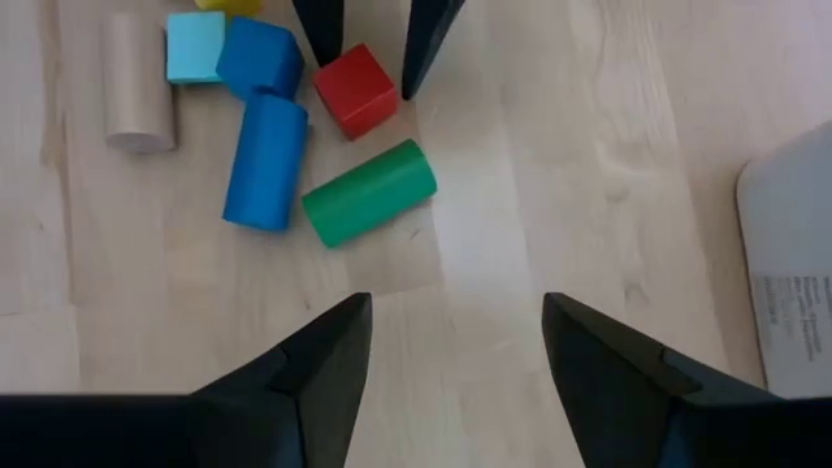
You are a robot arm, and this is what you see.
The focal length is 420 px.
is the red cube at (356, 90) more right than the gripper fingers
no
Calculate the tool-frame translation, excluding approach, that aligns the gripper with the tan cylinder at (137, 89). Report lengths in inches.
5.8 in left, 2.0 in up
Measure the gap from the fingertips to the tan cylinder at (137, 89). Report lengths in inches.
about 7.6 in
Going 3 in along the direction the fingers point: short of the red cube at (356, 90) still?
yes
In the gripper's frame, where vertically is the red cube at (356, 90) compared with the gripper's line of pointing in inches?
2.0 in up
